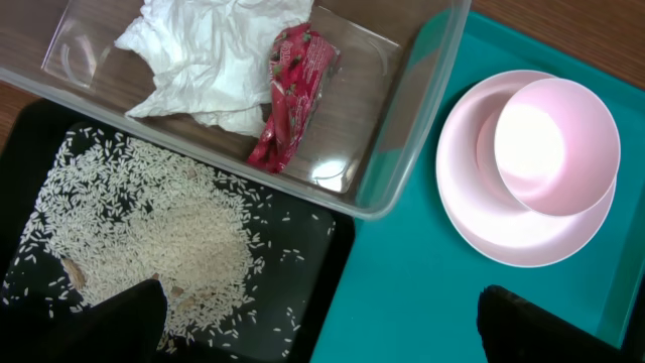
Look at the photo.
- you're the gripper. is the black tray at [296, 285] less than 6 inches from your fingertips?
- no
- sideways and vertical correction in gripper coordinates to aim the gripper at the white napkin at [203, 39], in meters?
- left: 0.096 meters and up: 0.060 meters
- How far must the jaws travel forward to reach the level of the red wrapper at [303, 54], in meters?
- 0.211 meters
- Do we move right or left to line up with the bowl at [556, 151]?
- right
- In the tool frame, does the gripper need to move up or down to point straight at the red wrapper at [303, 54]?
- up
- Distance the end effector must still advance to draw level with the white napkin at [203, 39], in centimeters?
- 21.2 centimeters
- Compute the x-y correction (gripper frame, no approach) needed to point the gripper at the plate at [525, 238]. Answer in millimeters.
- right: 201 millimeters and down: 120 millimeters
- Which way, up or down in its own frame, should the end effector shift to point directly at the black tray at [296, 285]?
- down
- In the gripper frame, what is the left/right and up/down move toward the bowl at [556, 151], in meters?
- right: 0.239 meters and down: 0.046 meters
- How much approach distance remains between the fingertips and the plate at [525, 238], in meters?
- 0.196 meters
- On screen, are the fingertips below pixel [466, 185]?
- yes
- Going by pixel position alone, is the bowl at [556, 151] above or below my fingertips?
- above
